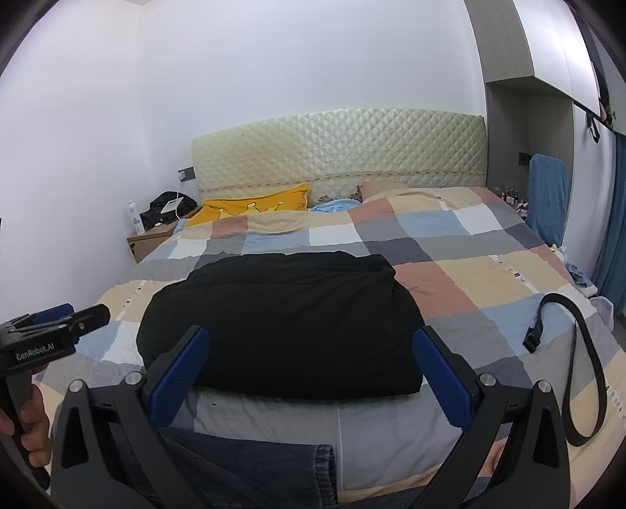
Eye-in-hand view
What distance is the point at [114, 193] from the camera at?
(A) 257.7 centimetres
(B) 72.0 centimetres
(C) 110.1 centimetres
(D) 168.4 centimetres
C
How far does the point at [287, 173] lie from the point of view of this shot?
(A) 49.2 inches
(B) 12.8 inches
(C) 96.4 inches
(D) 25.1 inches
A
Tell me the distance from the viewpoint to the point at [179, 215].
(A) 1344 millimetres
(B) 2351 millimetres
A
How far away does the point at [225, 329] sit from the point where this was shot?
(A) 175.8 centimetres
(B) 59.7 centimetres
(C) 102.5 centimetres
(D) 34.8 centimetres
D
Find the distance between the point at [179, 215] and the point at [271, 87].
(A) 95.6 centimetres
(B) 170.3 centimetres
A
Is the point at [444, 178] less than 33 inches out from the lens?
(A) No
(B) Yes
A
